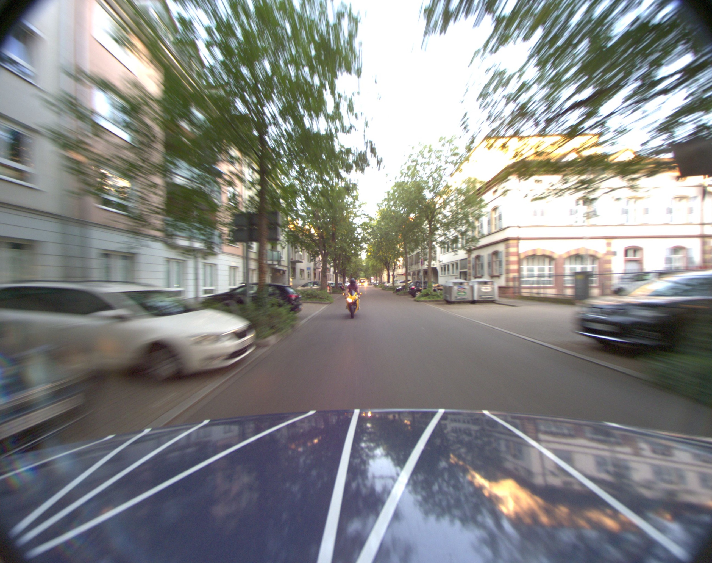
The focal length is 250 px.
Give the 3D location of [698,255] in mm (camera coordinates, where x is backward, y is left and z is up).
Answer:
(-18125, -24734, 2059)

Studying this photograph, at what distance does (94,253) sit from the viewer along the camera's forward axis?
8377mm

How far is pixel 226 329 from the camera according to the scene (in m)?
4.67

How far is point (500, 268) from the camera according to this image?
19618mm

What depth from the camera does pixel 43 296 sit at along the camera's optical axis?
3956 mm

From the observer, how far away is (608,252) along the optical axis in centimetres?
1815

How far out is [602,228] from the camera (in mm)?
18194

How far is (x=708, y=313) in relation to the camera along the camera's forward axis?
3470mm

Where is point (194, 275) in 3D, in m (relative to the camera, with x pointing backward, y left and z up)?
(-13.34, 8.72, 0.47)

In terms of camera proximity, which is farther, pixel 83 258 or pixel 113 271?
pixel 113 271

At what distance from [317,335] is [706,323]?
7794 millimetres

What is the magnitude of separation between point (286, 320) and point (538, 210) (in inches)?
787

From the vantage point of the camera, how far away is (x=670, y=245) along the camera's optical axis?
18.1 meters

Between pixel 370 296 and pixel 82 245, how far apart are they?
819 inches

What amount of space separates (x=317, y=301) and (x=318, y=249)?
4.21m

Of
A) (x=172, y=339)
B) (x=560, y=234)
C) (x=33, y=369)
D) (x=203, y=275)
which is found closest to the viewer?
(x=33, y=369)

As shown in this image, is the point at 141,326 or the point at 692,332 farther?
the point at 692,332

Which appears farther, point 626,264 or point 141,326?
point 626,264

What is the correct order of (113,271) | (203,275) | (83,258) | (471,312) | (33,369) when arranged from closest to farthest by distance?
1. (33,369)
2. (83,258)
3. (113,271)
4. (471,312)
5. (203,275)

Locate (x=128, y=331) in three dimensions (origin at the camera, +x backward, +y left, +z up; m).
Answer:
(-3.78, 3.46, -0.71)

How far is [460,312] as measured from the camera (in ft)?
43.1

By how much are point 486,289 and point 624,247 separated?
1189 cm

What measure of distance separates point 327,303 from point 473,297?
9.66 m
